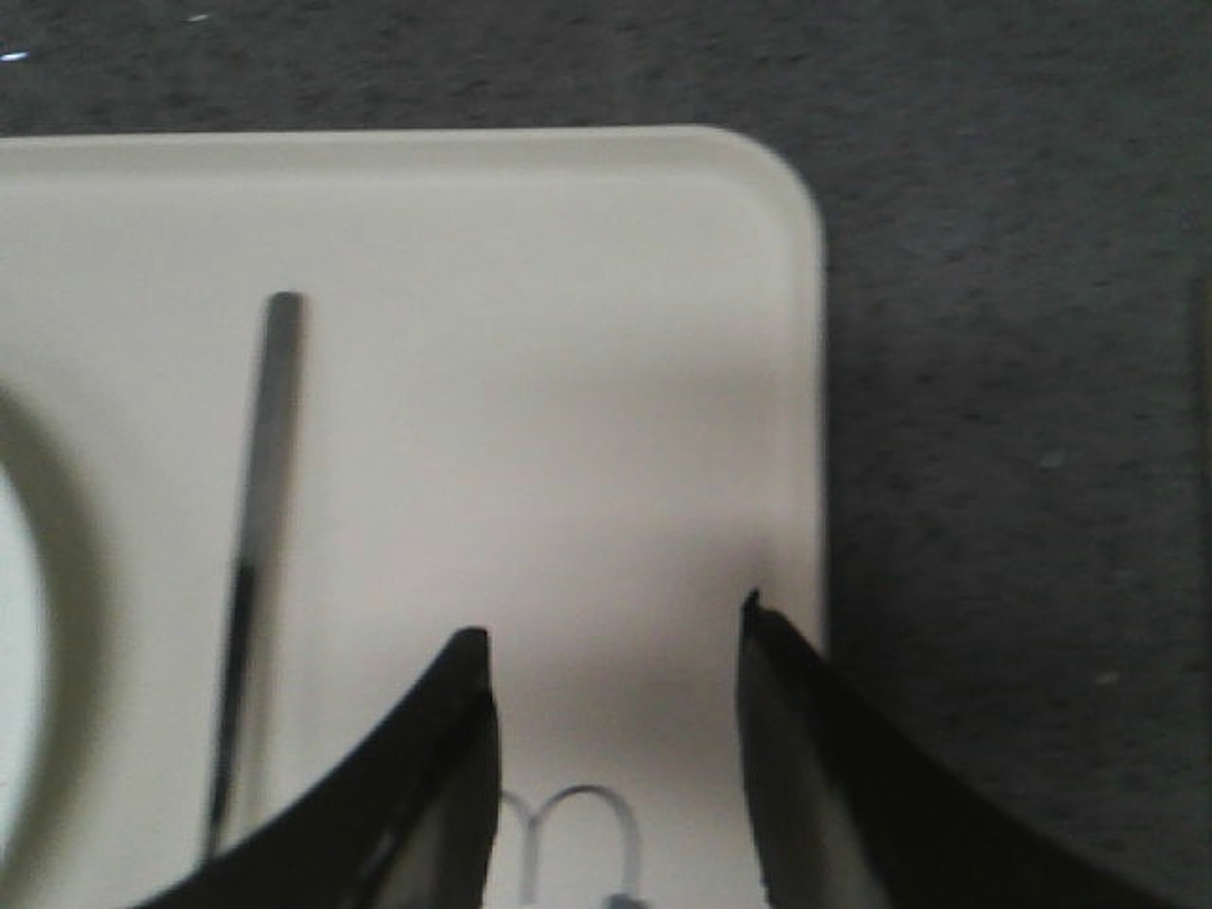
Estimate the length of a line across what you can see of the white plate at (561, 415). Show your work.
Actual span: about 17.5 cm
Edges: (84, 517), (819, 517)
Span in the image = 819 - 84 = 735 px
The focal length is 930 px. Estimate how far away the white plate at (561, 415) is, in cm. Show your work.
Distance = focal length * actual span / span in the image = 930 * 17.5 / 735 = 22.1 cm
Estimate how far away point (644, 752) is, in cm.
21.1
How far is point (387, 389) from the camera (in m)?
0.234
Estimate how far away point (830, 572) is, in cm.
22.2
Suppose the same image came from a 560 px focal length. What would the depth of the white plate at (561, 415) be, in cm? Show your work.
Distance = focal length * actual span / span in the image = 560 * 17.5 / 735 = 13.3 cm
